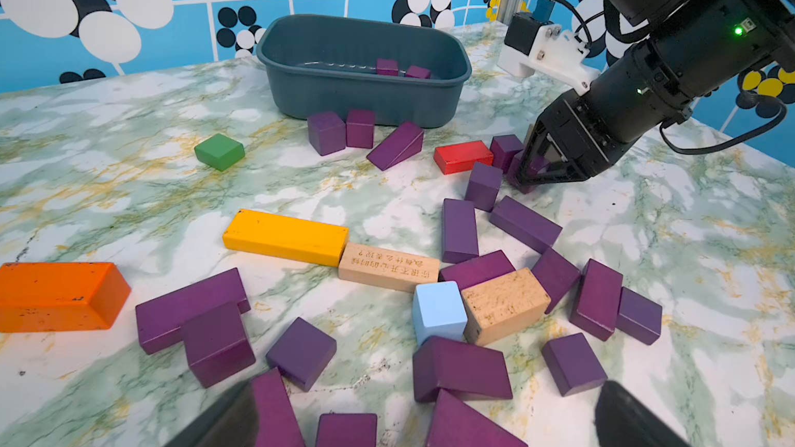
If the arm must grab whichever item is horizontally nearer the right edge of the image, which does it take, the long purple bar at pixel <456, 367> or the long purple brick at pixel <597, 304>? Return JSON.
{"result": "the long purple brick"}
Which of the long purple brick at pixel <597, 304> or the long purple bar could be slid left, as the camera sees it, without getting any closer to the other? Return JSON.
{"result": "the long purple bar"}
